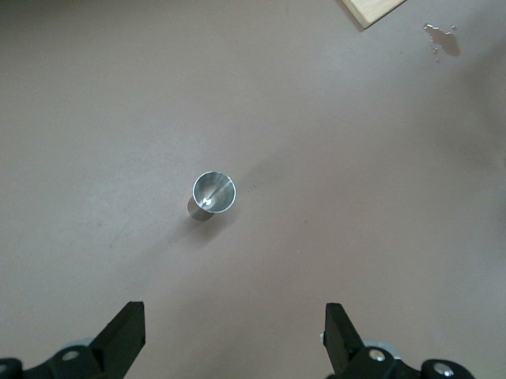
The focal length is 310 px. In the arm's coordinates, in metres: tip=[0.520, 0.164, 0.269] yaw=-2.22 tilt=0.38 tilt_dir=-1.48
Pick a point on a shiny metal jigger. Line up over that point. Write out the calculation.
Shiny metal jigger: at (209, 185)
Going straight down, the gripper lands at: (192, 269)
Error right in the image ≈ 0.011 m
Error up in the image ≈ 0.104 m
Image right, in the arm's axes = (cos(yaw), sin(yaw)) = (cos(-2.22), sin(-2.22)) = (-0.605, -0.797)
Image up, in the arm's axes = (-sin(yaw), cos(yaw)) = (0.797, -0.605)
Move = error right × image right + error up × image up = 0.011 × (-0.605, -0.797) + 0.104 × (0.797, -0.605) = (0.076, -0.072) m
Goal = tip + move = (0.520, 0.164) + (0.076, -0.072) = (0.596, 0.092) m
Distance to move = √(0.076² + (-0.072)²) = 0.105 m
Lined up already (within 0.02 m)? 0.105 ≥ 0.02, so no
